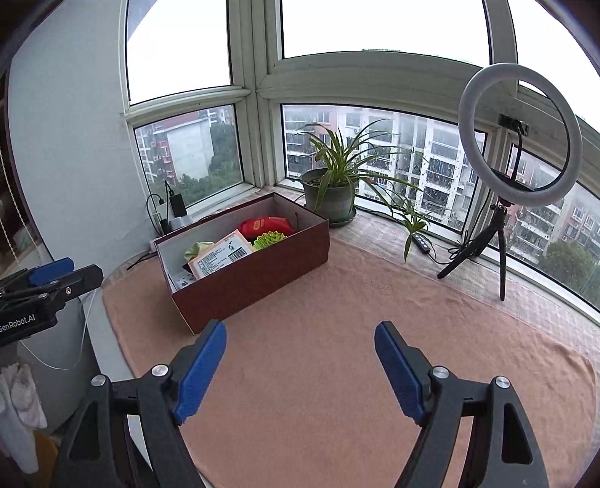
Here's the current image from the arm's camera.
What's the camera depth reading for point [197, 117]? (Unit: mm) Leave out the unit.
611
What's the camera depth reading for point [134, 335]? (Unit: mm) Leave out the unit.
344
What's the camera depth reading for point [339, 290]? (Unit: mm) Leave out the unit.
433
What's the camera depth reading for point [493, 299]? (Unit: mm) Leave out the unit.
379
